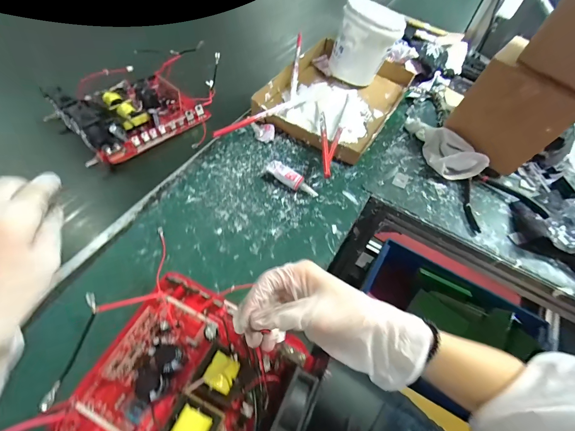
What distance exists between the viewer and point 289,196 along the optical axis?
1.420 ft

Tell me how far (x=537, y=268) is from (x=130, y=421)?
1.762 ft

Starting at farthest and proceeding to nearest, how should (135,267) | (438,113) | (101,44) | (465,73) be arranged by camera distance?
1. (101,44)
2. (465,73)
3. (438,113)
4. (135,267)

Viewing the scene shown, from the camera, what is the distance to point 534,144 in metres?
0.417

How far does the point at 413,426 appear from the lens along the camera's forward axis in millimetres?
414

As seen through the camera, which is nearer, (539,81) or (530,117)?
(539,81)

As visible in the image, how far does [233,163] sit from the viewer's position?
0.455 m

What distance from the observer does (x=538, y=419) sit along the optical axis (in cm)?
19.0

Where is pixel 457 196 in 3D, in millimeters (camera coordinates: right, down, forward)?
(279, -32, 451)

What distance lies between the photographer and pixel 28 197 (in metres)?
0.184

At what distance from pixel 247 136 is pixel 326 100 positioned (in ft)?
0.586

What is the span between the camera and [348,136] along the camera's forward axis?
50.7 cm

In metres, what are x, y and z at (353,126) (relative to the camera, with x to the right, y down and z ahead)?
(0.126, -0.170, 0.521)

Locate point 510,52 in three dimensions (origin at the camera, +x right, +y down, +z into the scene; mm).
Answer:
(320, -233, 393)

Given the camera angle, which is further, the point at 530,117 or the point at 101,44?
the point at 101,44

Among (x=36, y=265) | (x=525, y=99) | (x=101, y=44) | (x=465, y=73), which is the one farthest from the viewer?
(x=101, y=44)

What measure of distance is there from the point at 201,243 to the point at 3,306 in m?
0.223

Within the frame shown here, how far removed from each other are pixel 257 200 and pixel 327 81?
13.11 inches

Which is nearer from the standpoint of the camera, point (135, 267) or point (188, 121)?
point (135, 267)

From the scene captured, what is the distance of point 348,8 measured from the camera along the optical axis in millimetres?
473

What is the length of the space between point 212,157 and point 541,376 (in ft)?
1.564

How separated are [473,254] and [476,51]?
1.651 feet

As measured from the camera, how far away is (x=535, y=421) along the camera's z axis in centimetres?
19.2
